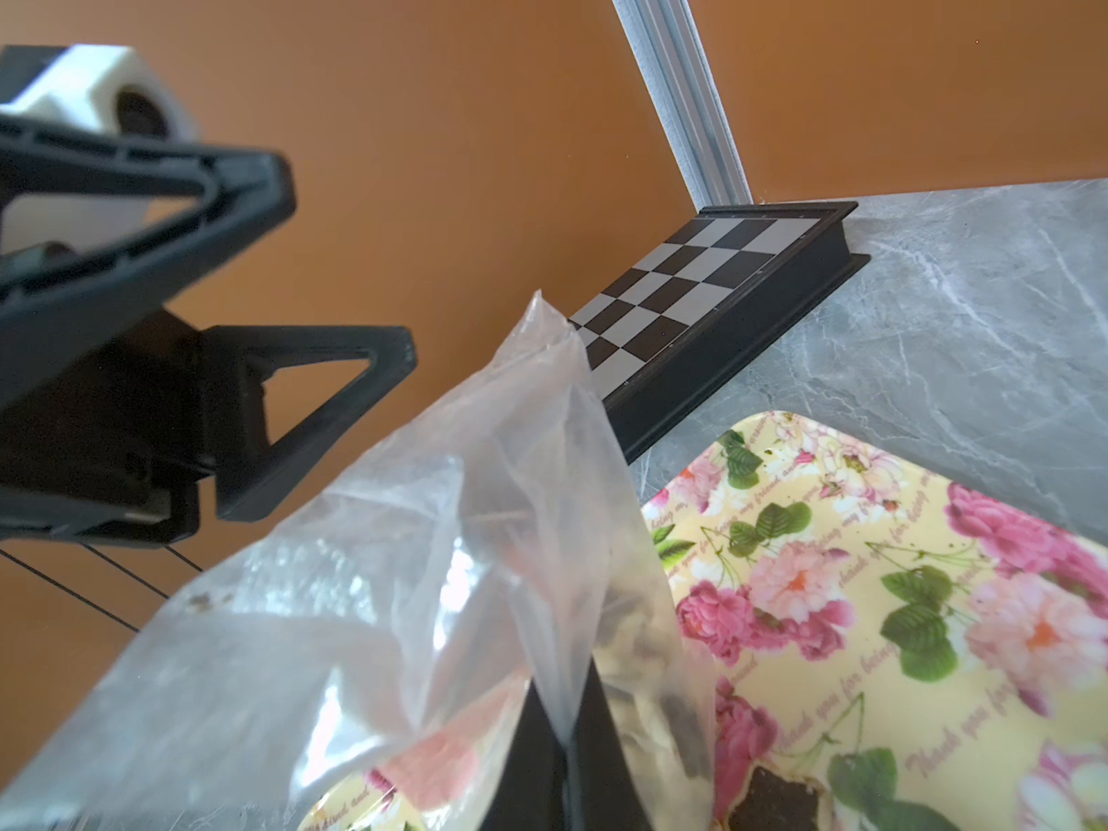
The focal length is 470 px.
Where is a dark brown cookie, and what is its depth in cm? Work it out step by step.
Location: (774, 800)
Edges: (744, 798), (818, 798)
Apparent span = 818 - 744 = 74 px
Physical span ≈ 2.0 cm
Depth = focal length · physical span / apparent span = 470 · 2.0 / 74 = 12.7 cm
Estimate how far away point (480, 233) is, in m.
0.442
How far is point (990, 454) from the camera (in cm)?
17.7
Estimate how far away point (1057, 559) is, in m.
0.136
